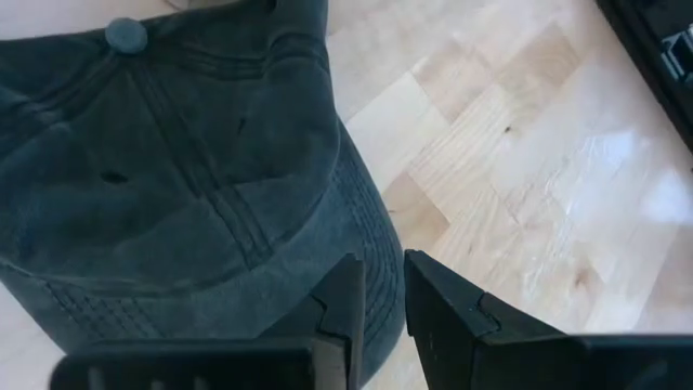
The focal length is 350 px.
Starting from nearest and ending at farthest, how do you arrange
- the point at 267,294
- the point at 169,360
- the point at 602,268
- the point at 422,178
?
the point at 169,360 → the point at 267,294 → the point at 422,178 → the point at 602,268

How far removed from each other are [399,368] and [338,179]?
0.387 ft

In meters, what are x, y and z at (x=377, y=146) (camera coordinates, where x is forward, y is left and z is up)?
(0.218, -0.017, 0.032)

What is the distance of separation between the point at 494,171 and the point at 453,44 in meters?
0.10

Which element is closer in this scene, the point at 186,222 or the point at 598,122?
the point at 186,222

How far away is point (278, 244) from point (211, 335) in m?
0.04

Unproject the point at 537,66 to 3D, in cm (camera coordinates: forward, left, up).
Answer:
(28.4, -15.4, 10.8)

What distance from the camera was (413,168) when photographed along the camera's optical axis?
22.6 centimetres

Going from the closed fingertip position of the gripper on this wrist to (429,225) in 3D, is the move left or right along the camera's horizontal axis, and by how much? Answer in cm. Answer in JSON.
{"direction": "right", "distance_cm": 4.1}

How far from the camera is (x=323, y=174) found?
6.45 inches

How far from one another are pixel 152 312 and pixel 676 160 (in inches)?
18.08

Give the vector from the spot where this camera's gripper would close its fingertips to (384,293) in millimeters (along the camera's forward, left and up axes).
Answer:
(63, -7, -27)

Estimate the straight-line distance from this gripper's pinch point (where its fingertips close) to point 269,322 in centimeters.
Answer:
6.5

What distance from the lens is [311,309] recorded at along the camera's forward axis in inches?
2.70

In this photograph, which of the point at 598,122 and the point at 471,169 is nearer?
the point at 471,169

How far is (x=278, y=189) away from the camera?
0.14m

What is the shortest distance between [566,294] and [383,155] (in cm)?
18.0

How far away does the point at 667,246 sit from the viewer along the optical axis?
0.32 metres

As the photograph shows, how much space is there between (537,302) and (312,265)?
0.611 feet

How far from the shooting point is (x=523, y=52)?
280mm

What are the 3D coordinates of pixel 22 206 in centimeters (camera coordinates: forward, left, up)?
(11.0, 10.3, -0.2)

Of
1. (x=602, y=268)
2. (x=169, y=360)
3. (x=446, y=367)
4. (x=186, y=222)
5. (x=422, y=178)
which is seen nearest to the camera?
(x=169, y=360)

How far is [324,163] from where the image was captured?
0.16 meters

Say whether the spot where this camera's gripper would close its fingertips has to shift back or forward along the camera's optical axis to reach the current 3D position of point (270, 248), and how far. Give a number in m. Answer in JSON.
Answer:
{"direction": "forward", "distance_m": 0.038}

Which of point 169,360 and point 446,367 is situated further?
point 446,367

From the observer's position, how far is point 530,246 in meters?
0.26

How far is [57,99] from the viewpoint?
14.1 cm
